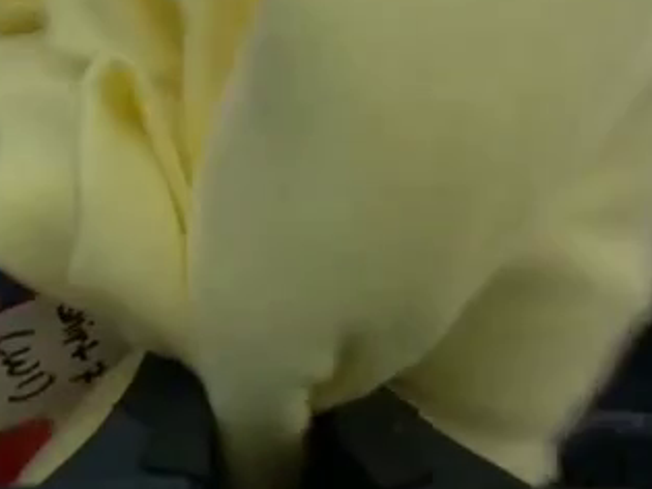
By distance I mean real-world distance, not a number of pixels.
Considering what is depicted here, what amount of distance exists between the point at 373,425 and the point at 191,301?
0.087 ft

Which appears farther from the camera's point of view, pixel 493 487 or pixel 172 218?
pixel 172 218

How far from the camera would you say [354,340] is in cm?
8.3

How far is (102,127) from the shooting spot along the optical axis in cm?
8.3

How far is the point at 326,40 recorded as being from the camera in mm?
74

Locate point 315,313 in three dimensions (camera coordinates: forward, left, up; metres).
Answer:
(0.080, 0.002, -0.008)

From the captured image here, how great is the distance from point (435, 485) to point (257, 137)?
0.041m

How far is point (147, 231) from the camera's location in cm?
8.3

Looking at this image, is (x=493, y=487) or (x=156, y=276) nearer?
(x=493, y=487)

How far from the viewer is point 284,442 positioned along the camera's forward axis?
8.1cm

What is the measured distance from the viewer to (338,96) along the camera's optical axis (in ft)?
0.249

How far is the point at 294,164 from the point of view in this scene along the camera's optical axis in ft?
0.254

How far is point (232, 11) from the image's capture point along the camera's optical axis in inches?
3.28

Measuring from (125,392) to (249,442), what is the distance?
0.053ft

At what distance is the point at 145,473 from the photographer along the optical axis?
60mm

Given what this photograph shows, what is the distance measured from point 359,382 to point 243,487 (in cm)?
1.9

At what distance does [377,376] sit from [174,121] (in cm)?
4.2

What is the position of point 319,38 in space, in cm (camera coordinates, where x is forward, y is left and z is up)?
(7.4, 0.1, 2.2)

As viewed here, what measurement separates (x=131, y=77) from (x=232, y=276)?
0.029 meters

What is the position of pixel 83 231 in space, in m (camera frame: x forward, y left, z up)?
(0.082, 0.031, 0.002)

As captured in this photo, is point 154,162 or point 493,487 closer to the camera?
point 493,487
